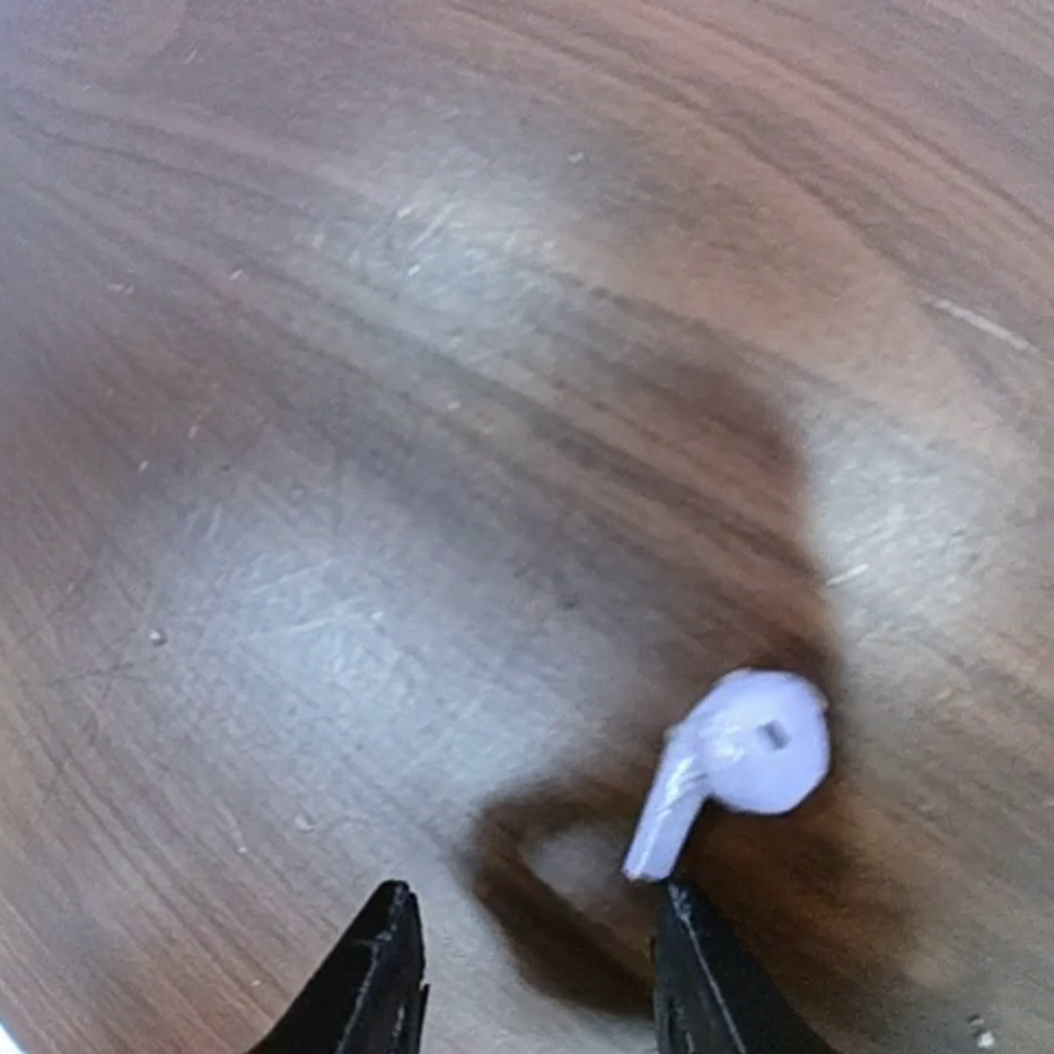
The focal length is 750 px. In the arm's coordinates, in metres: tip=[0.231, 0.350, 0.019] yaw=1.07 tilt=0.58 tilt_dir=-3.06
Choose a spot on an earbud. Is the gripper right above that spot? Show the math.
Earbud: at (749, 747)
Where the gripper would land: (554, 899)
Error right in the picture: about 0.028 m
Error up in the picture: about 0.028 m
Picture right, in the arm's axes = (cos(yaw), sin(yaw)) = (cos(1.07), sin(1.07)) = (0.480, 0.877)
Picture up, in the arm's axes = (-sin(yaw), cos(yaw)) = (-0.877, 0.480)
Move = error right * picture right + error up * picture up = 0.028 * (0.480, 0.877) + 0.028 * (-0.877, 0.480) = (-0.011, 0.038) m
Target = tip + move = (0.231, 0.350) + (-0.011, 0.038) = (0.220, 0.388) m
Distance to move = sqrt((-0.011)^2 + 0.038^2) = 0.040 m
Lined up (within 0.02 m)? 0.040 >= 0.02, so no
